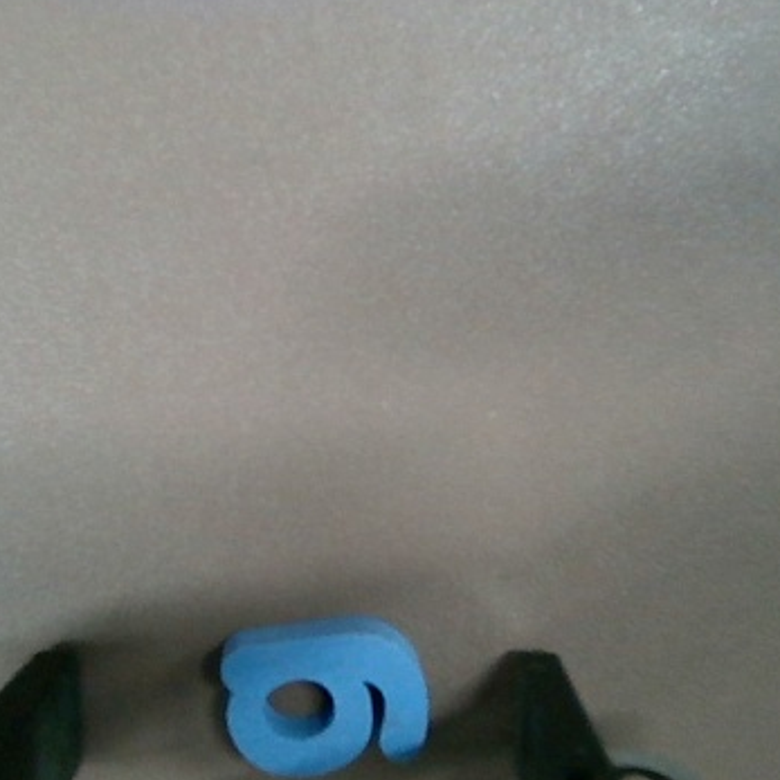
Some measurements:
- Give the lateral move that would center the gripper on the blue foam letter. [cm]
- Right 1 centimeter
